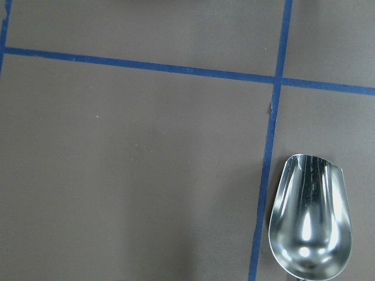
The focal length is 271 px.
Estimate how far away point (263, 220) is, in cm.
36.0
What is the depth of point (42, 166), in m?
0.385
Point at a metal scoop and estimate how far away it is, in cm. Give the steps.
Position in the image: (310, 219)
Endpoints: (270, 217), (350, 217)
Apparent size = 350 - 270 = 80 px
Real size: about 9.6 cm
Depth = focal length * real size / apparent size = 271 * 9.6 / 80 = 32.5 cm
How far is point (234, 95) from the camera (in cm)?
36.7
